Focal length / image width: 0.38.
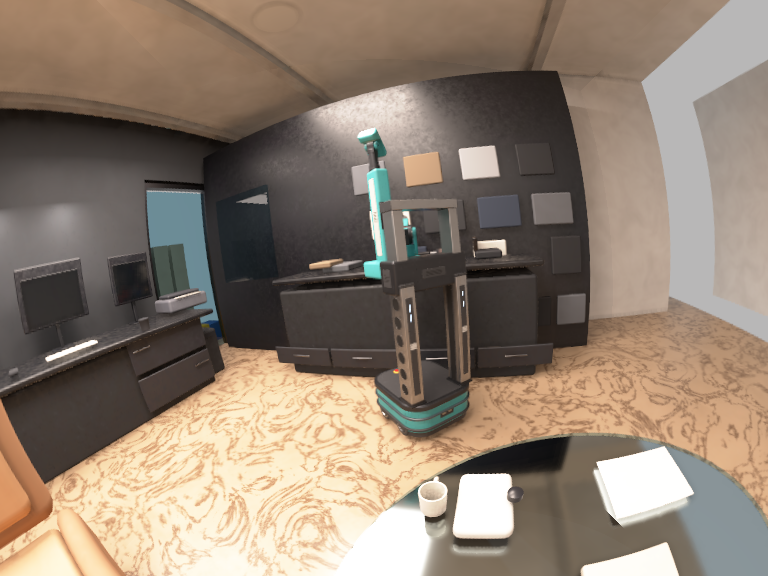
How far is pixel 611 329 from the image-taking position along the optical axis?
2.528 meters

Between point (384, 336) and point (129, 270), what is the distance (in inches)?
101.80

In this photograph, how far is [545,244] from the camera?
2.303 m

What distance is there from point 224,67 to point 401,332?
2.887m

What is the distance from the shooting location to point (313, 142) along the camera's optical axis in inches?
107.98

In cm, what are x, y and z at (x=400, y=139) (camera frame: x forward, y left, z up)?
(249.4, -15.5, 139.6)

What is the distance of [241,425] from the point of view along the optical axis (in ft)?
5.906

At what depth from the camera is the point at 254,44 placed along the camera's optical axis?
171.6 centimetres

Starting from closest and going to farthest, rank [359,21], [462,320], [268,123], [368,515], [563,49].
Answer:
[368,515] → [462,320] → [359,21] → [563,49] → [268,123]

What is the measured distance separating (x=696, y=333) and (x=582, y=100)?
2.998 metres

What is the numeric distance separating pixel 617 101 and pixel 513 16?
193.6 centimetres

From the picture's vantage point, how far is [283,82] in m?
2.523

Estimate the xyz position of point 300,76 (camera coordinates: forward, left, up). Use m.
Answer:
(2.455, 0.893, 2.262)

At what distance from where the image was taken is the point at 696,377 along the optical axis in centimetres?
122.8

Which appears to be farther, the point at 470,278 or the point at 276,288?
the point at 276,288

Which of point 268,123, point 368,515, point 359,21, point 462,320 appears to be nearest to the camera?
point 368,515

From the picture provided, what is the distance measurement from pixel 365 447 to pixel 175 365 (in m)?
1.848

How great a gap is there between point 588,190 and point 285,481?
154.01 inches

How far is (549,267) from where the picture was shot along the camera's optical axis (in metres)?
2.329

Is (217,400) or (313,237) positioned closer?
(217,400)

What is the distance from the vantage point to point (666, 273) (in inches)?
98.26

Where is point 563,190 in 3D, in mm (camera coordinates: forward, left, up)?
(2156, -1600, 869)
